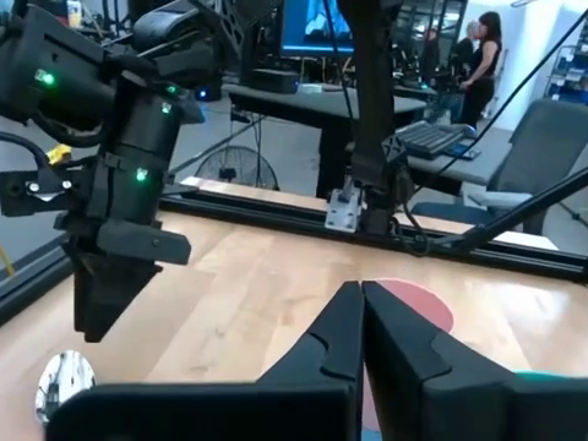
Q: Looking at this photo, is the spot at (244,319) farther from the camera than the spot at (282,88)? Format: JSON
A: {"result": false}
Q: What is the distance between the camera and the spot at (3,79)? (Unit: centimetres) Format: JSON
A: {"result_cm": 26.3}
Q: Seen from the camera, which is farther off, the spot at (312,212) or the spot at (212,48)? Format: JSON
A: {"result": "spot at (312,212)"}
